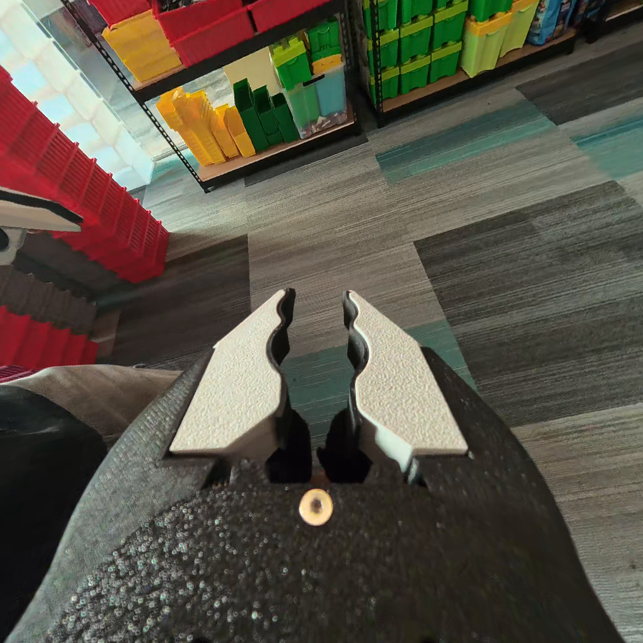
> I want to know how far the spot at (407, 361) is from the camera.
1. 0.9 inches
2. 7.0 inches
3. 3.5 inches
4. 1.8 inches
3.
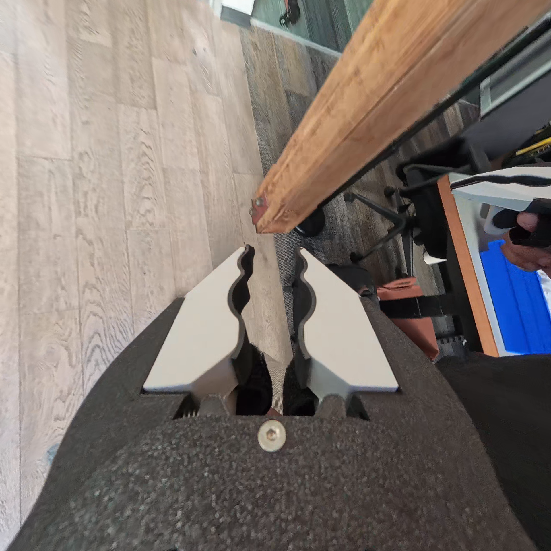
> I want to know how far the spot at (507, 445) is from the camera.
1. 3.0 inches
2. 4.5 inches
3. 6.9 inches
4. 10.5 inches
3.
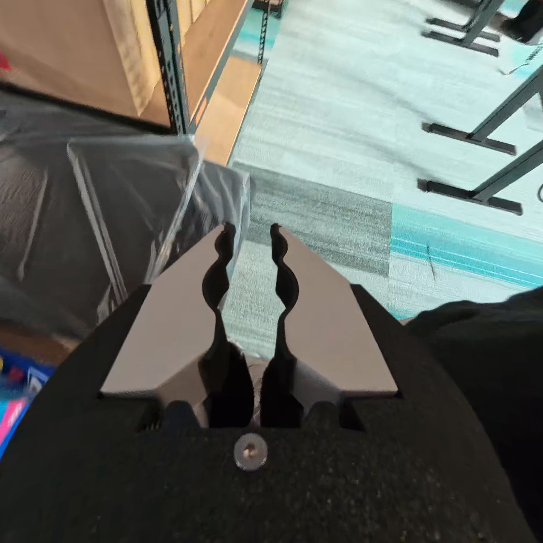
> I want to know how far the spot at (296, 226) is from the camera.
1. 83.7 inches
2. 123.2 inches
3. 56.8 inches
3.
